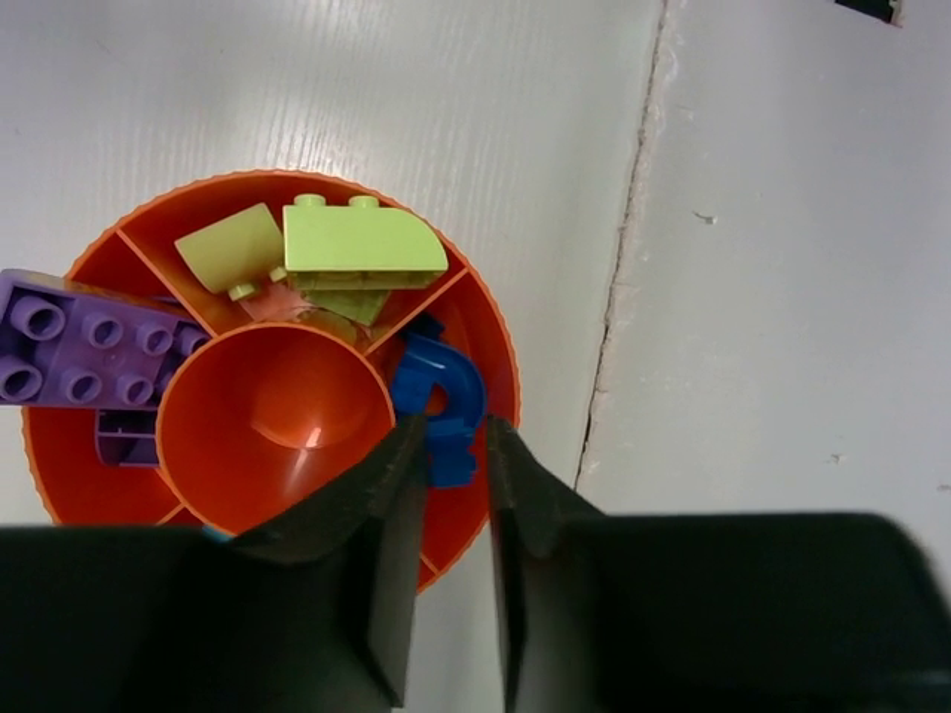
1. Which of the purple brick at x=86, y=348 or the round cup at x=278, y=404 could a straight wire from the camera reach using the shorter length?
the purple brick
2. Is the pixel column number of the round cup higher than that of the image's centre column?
no
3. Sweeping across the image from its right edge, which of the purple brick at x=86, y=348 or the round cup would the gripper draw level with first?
the round cup
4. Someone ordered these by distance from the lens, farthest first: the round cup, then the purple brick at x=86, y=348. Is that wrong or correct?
correct
